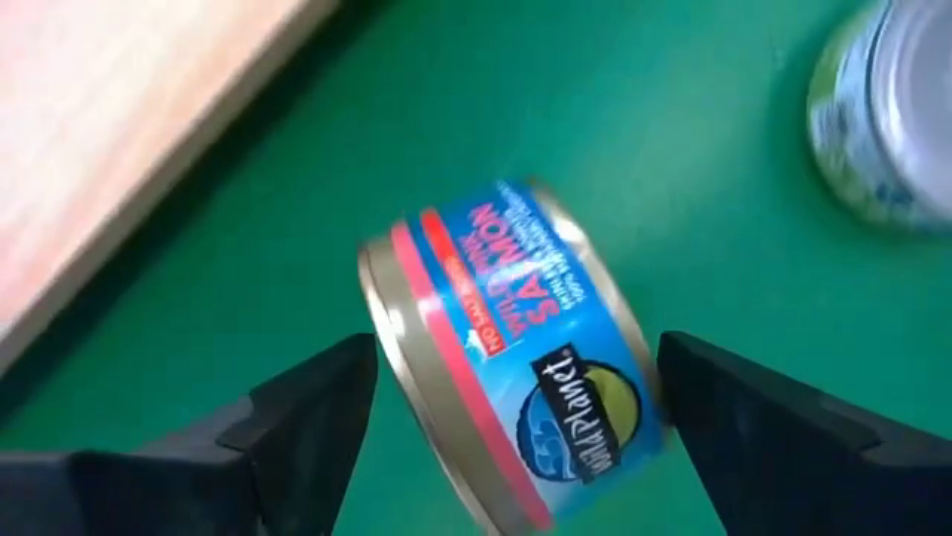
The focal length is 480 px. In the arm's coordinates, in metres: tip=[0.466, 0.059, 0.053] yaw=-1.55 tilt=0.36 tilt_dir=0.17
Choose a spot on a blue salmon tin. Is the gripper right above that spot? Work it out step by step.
Blue salmon tin: at (512, 350)
Spot straight below the gripper: (524, 357)
Error right in the image ≈ -0.003 m
Error up in the image ≈ 0.005 m
Image right, in the arm's axes = (cos(yaw), sin(yaw)) = (cos(-1.55), sin(-1.55)) = (0.021, -1.000)
Image up, in the arm's axes = (-sin(yaw), cos(yaw)) = (1.000, 0.021)
Move = error right · image right + error up · image up = -0.003 · (0.021, -1.000) + 0.005 · (1.000, 0.021) = (0.005, 0.003) m
Goal = tip + move = (0.466, 0.059) + (0.005, 0.003) = (0.471, 0.062) m
Length of the move = √(0.005² + 0.003²) = 0.006 m
Lined up (within 0.02 m)? 0.006 < 0.02, so yes
